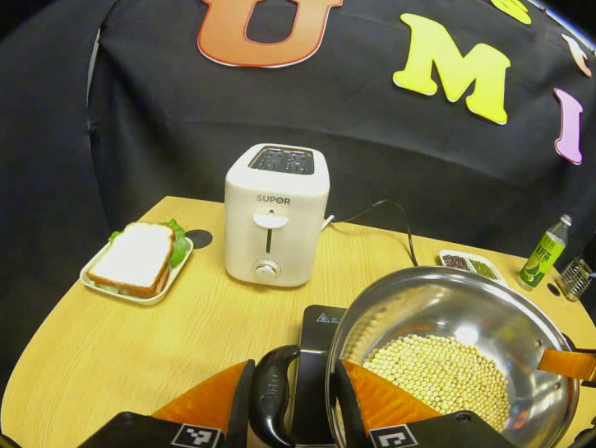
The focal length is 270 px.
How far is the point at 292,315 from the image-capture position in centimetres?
28.5

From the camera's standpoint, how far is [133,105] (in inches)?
17.99

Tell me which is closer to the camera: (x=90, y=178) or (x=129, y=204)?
(x=90, y=178)

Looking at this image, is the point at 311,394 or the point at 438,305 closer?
the point at 311,394

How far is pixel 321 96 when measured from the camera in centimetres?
49.7

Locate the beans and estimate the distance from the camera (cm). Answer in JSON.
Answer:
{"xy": [445, 371], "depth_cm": 16.7}

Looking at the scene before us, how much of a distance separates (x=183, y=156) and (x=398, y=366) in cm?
58.9

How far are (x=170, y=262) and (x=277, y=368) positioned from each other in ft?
0.758

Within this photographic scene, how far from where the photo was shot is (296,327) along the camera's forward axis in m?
0.269

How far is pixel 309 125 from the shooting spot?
526mm

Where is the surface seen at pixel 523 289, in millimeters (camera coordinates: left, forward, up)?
(-480, 389, -139)

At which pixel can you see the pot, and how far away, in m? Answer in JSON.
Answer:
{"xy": [437, 301], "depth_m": 0.211}

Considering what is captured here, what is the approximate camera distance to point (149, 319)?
23.5 centimetres

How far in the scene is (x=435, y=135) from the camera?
52.7 centimetres

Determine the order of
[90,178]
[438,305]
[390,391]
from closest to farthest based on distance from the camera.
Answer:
[390,391] → [438,305] → [90,178]

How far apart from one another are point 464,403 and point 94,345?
14.06 inches

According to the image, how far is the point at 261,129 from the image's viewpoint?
0.525m

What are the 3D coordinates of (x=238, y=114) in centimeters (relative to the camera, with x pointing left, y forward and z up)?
(12.4, 50.6, 26.5)

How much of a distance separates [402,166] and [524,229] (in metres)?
0.506
